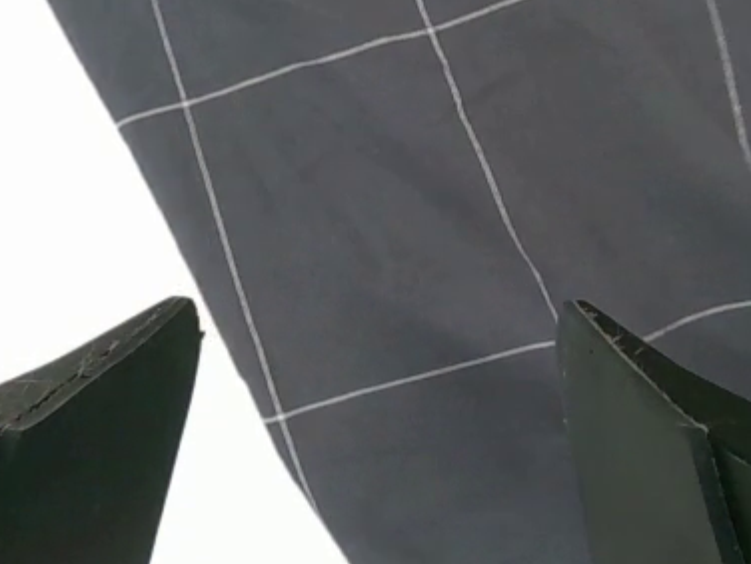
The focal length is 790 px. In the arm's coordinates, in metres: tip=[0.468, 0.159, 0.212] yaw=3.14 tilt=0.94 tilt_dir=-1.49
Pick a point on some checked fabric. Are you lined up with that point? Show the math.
Checked fabric: at (548, 101)
Spot straight below the gripper: (421, 295)
Gap right in the image ≈ 0.039 m
Gap up in the image ≈ 0.059 m
Image right, in the arm's axes = (cos(yaw), sin(yaw)) = (cos(3.14), sin(3.14)) = (-1.000, 0.002)
Image up, in the arm's axes = (-sin(yaw), cos(yaw)) = (-0.002, -1.000)
Move = gap right × image right + gap up × image up = 0.039 × (-1.000, 0.002) + 0.059 × (-0.002, -1.000) = (-0.039, -0.059) m
Goal = tip + move = (0.468, 0.159) + (-0.039, -0.059) = (0.429, 0.100) m
Distance to move = √((-0.039)² + (-0.059)²) = 0.071 m
Lined up (within 0.02 m)? 0.071 ≥ 0.02, so no
